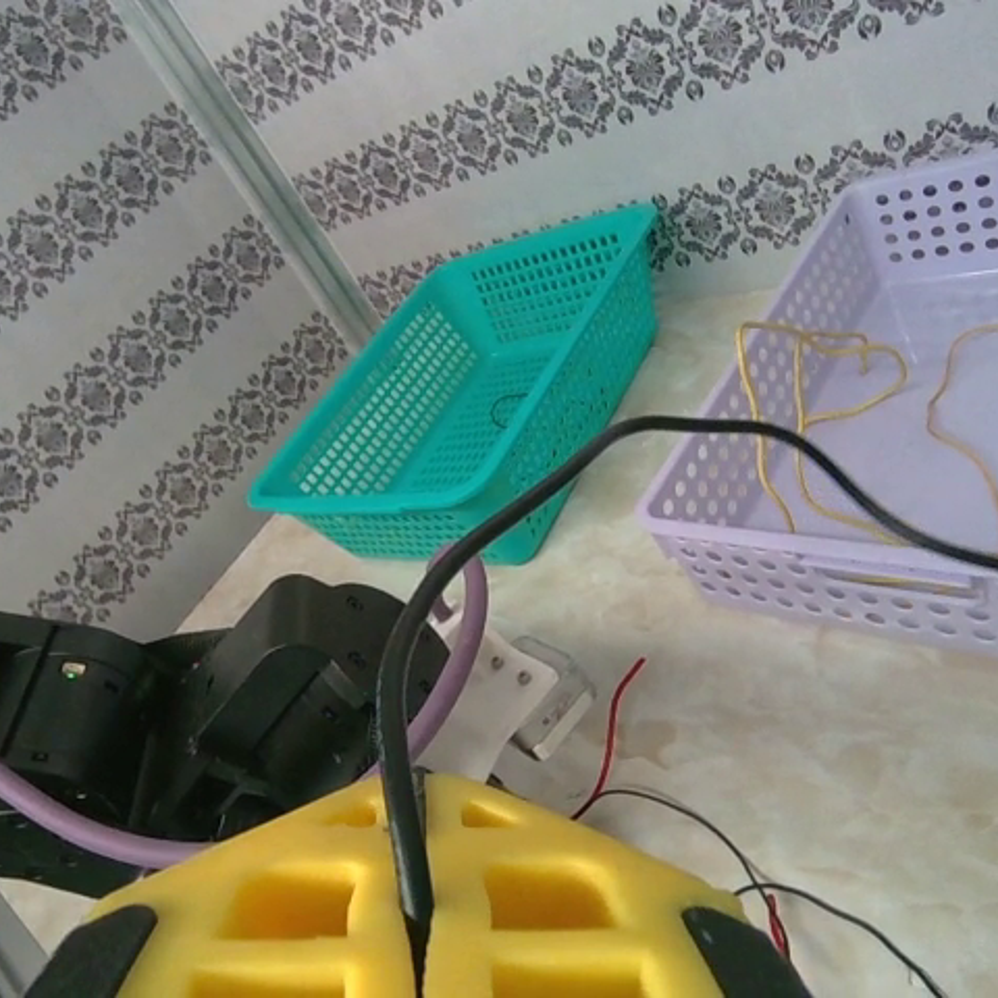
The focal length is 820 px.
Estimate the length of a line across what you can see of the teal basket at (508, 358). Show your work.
Actual span ≈ 36.8 cm
Edges: (330, 537), (655, 212)
Span in pixels = √((655 − 330)² + (537 − 212)²) = 460 px
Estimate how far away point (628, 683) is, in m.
0.466
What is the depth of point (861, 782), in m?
0.359
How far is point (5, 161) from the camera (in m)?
0.743
